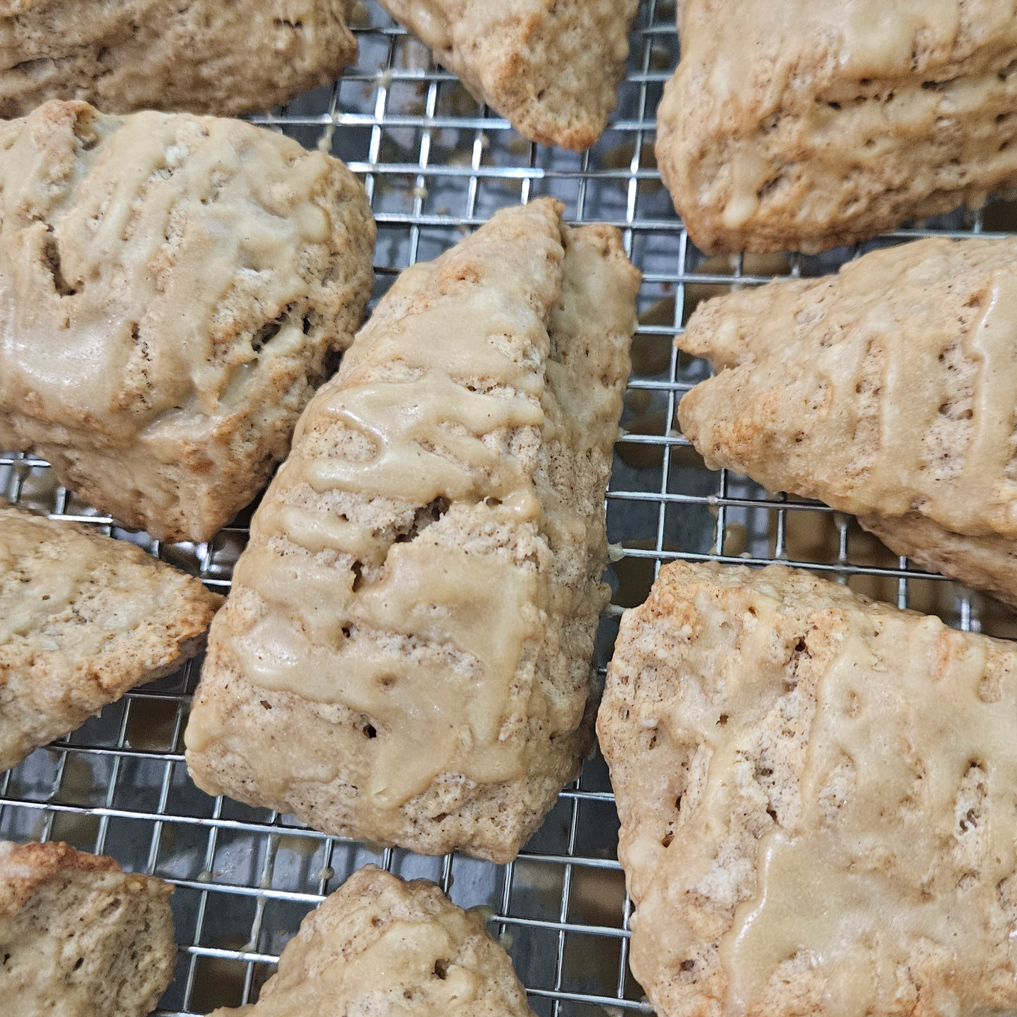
The surface at (154, 343) is at a depth of 9.6 inches.
Measured from the camera, the scone at (434, 554) is 8.7 inches away.
The estimated distance from the surface at (154, 343) to the scone at (434, 554) is 2.6 inches.
